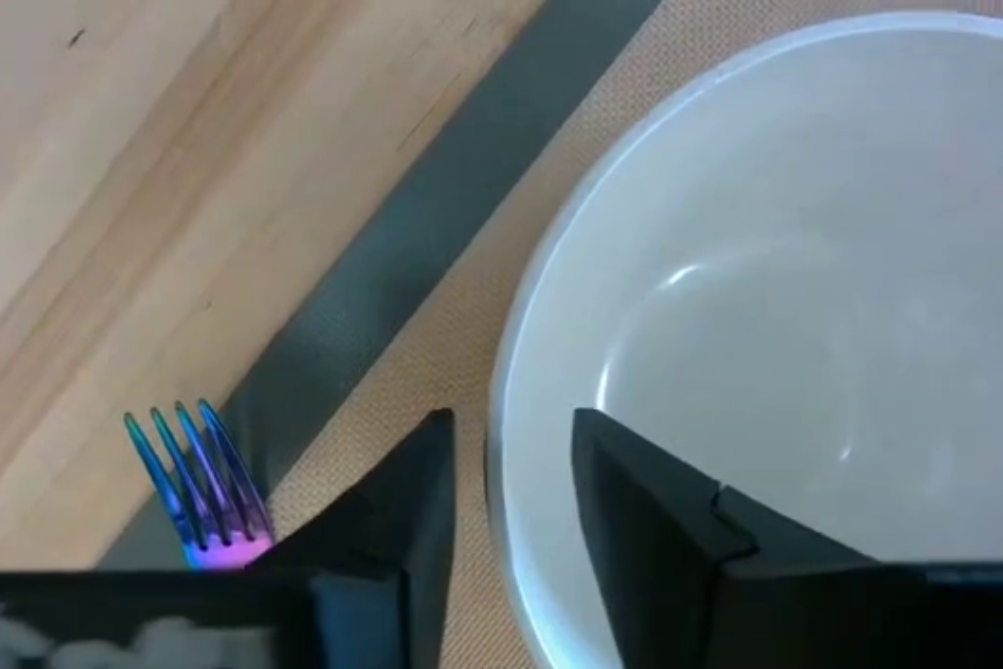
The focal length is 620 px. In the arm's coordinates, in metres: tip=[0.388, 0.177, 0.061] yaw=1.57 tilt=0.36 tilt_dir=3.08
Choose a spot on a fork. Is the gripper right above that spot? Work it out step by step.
Fork: pixel (200, 482)
Where the gripper would land: (530, 443)
Error right in the picture ≈ -0.082 m
Error up in the picture ≈ -0.020 m
Picture right, in the arm's axes = (cos(yaw), sin(yaw)) = (cos(1.57), sin(1.57)) = (0.001, 1.000)
Picture up, in the arm's axes = (-sin(yaw), cos(yaw)) = (-1.000, 0.001)
Move = error right × picture right + error up × picture up = -0.082 × (0.001, 1.000) + (-0.020) × (-1.000, 0.001) = (0.020, -0.082) m
Target = tip + move = (0.388, 0.177) + (0.020, -0.082) = (0.408, 0.095) m
Length of the move = √(0.020² + (-0.082)²) = 0.084 m
Lined up (within 0.02 m)? 0.084 ≥ 0.02, so no
